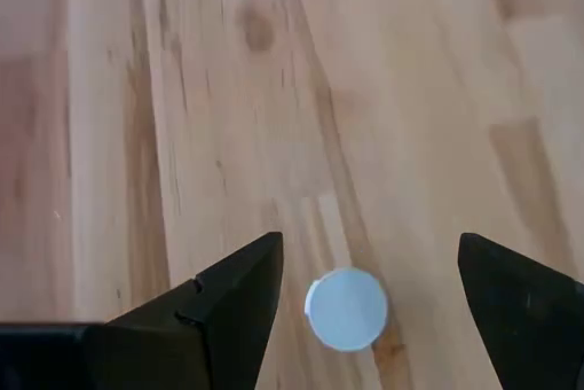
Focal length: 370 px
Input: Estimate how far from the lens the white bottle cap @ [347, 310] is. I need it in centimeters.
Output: It's roughly 12.3cm from the lens.
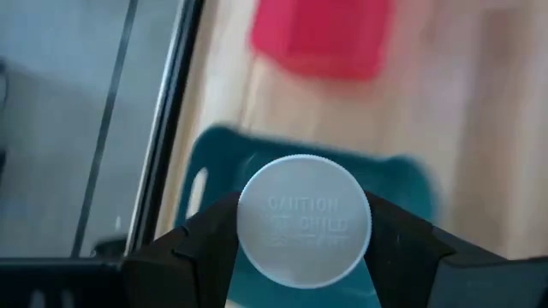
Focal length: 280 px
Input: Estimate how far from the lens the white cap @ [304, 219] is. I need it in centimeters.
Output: It's roughly 9.1cm from the lens.
